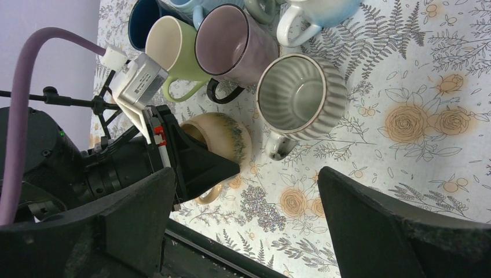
Query: Using top-left origin pixel coordinates, which of the grey-and-white striped mug located at (x=302, y=92) or the pink cup has the minimum vertical coordinate?
Result: the pink cup
Query: For a loop over y counting up from 0 in top-left-origin pixel coordinates, which is reached first, the white-and-blue mug located at (x=324, y=13) or the grey-and-white striped mug located at (x=302, y=92)?
Result: the white-and-blue mug
Query: To push the white-and-blue mug located at (x=324, y=13) toward the pink cup, should I put my hand on the left or right side of the white-and-blue mug located at (x=324, y=13), as seen from the camera?
Result: right
Query: Slicing the image top to bottom at a point between the pink cup and the white-and-blue mug located at (x=324, y=13), would the white-and-blue mug located at (x=324, y=13) be in the left or right half?
Result: right
